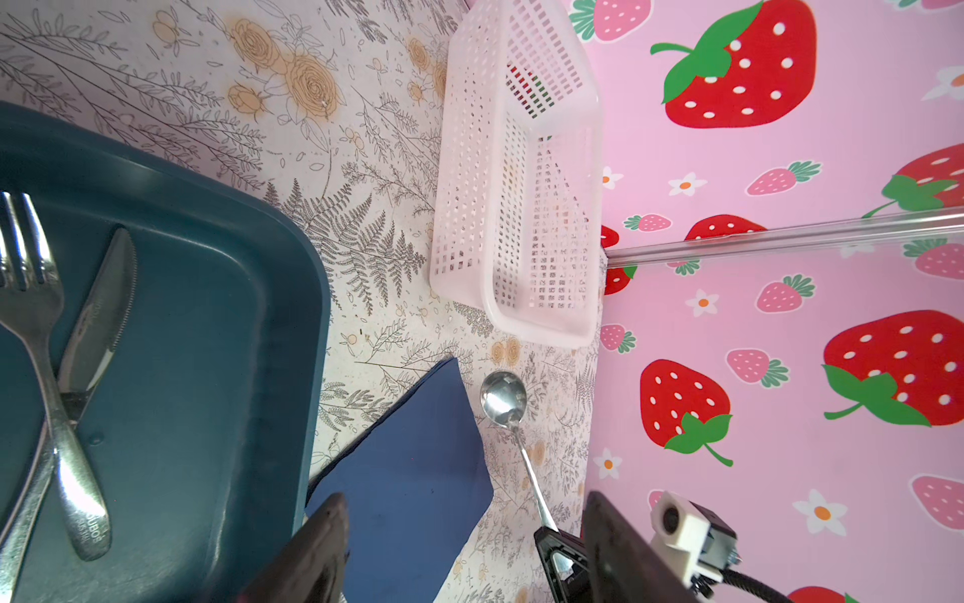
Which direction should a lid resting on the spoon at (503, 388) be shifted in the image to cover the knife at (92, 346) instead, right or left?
left

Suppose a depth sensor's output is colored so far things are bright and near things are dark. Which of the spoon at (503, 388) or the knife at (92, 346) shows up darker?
the knife

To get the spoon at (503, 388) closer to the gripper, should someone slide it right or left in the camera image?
left

